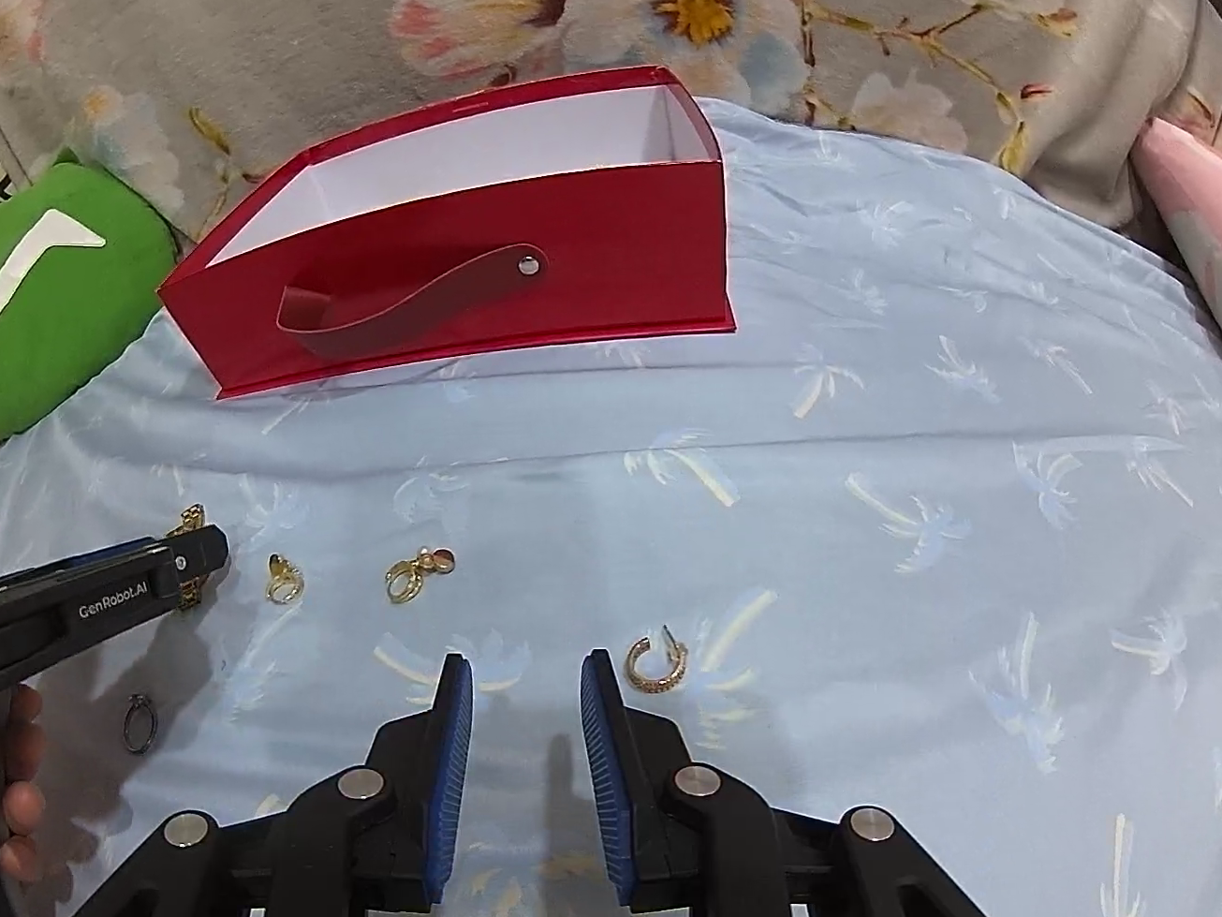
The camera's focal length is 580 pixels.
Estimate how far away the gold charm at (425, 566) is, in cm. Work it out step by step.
True size ≈ 2.7 cm
Edges: (387, 592), (449, 551)
Size in pixels = √((449 − 387)² + (592 − 551)²) = 74 px
Depth = focal length × true size ÷ size in pixels = 580 × 2.7 ÷ 74 = 21.2 cm
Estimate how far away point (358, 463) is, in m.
0.255
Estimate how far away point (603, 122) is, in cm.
38.1
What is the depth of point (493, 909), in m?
0.127
